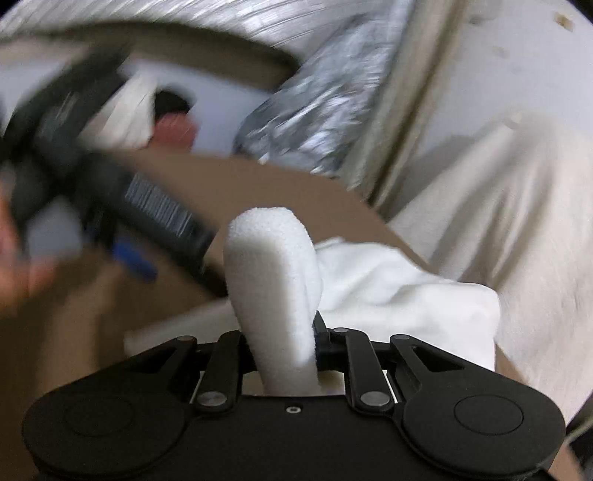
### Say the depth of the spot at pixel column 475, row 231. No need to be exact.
That's 63 cm.

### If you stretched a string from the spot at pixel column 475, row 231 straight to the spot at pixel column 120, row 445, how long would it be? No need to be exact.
About 79 cm, straight-line.

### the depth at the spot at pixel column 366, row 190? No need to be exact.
109 cm or so.

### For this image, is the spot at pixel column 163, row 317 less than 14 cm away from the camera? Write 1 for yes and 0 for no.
0

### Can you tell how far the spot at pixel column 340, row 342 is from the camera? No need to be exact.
9 cm or so.

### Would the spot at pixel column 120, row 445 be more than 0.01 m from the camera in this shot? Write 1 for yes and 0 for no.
1

